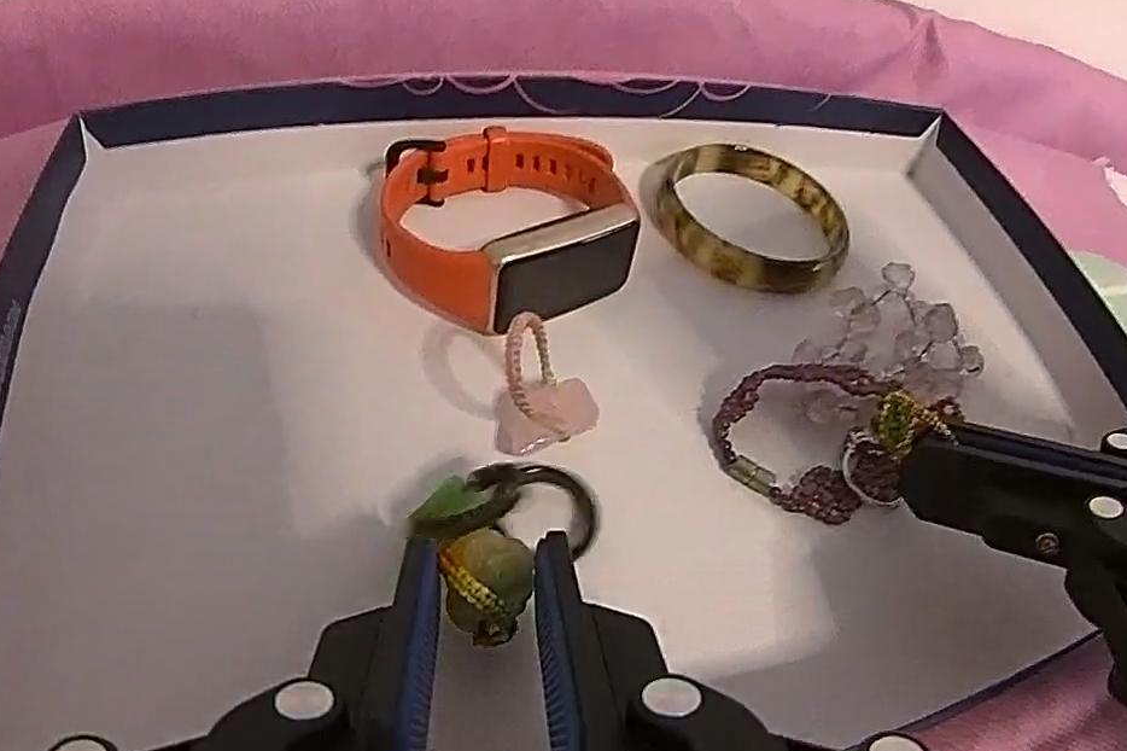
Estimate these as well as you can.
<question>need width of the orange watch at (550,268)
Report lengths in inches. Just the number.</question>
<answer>2.4</answer>
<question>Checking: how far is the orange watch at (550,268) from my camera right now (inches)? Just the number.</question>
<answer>6.6</answer>
